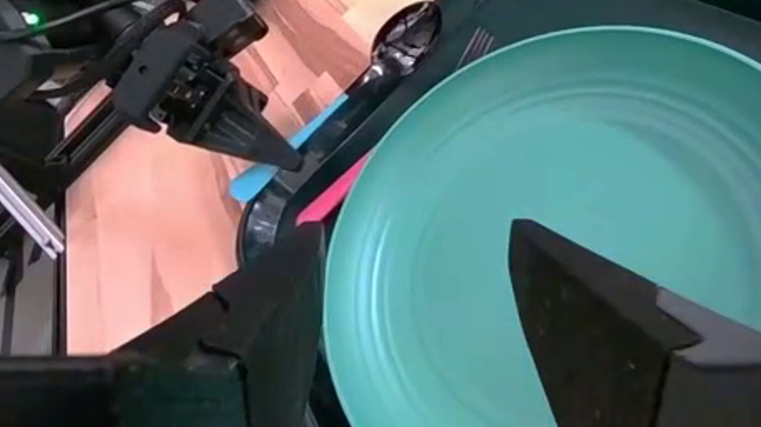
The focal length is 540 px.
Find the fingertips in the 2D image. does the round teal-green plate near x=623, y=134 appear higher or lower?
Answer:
higher
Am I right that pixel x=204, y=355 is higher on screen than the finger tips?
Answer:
no
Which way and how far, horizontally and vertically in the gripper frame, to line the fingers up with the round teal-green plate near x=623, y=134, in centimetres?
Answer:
right by 12.4 cm, down by 3.9 cm
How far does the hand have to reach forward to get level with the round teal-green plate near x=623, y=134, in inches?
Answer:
7.1 in
